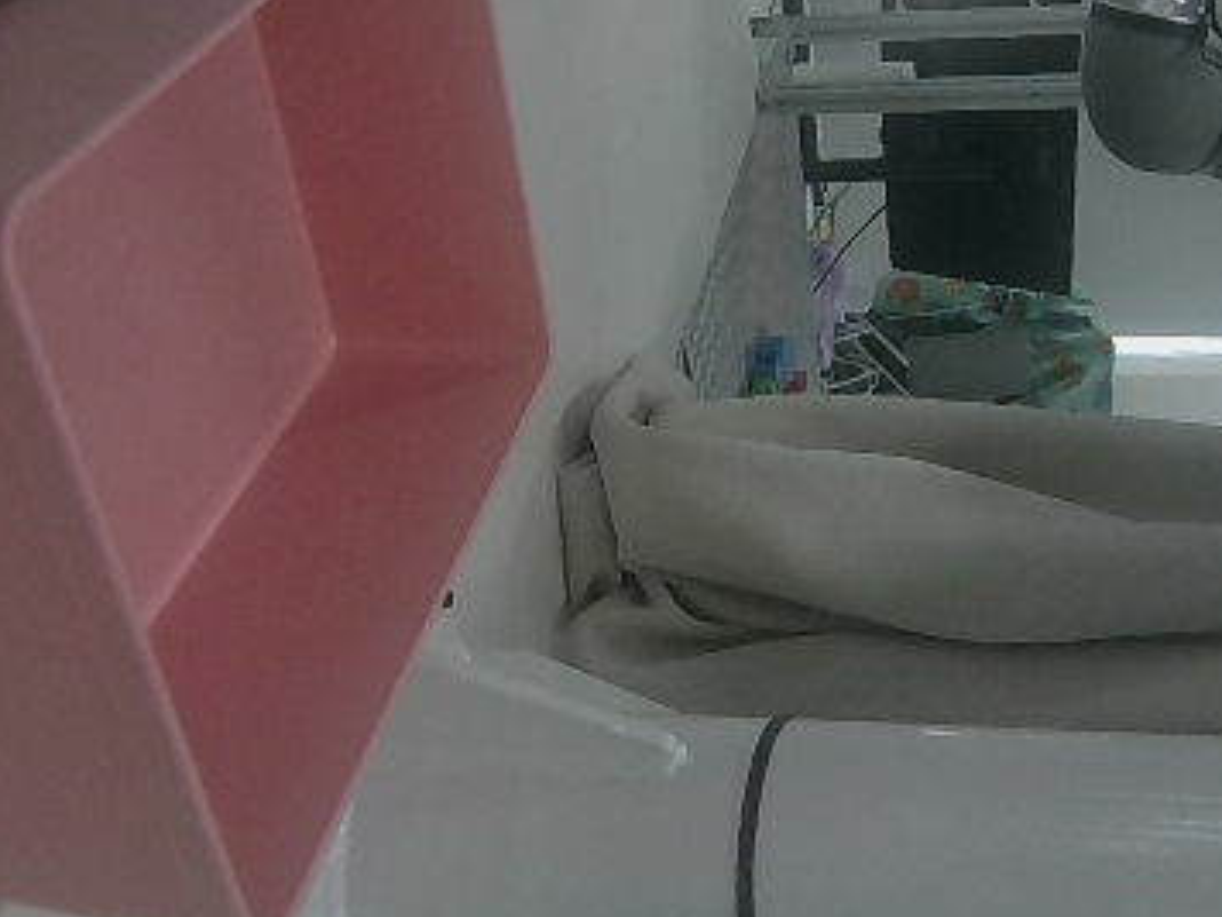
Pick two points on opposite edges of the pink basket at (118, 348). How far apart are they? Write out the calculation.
Real size ~ 25.3 cm
Opposite edges: (17, 0), (375, 724)
Size in pixels = sqrt((375 - 17)**2 + (724 - 0)**2) = 808 px
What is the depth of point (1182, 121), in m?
1.301
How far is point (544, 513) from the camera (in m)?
1.036
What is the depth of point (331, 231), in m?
0.697
